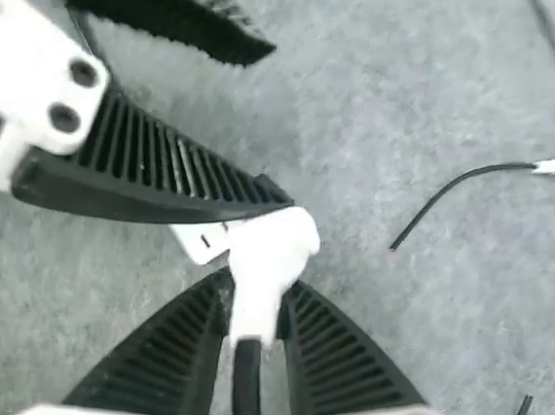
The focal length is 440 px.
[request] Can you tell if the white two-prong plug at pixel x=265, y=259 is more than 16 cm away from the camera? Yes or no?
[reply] no
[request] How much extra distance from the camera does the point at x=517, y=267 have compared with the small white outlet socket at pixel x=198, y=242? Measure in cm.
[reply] approx. 7.1 cm
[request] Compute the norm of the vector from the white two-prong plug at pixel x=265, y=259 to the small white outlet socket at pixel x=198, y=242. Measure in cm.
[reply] approx. 9.7 cm
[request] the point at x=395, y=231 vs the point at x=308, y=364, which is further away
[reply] the point at x=395, y=231
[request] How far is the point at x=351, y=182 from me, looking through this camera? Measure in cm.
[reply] approx. 24.9 cm
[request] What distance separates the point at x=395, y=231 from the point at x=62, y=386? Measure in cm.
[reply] approx. 18.8 cm
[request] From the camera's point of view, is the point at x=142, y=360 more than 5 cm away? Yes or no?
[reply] yes
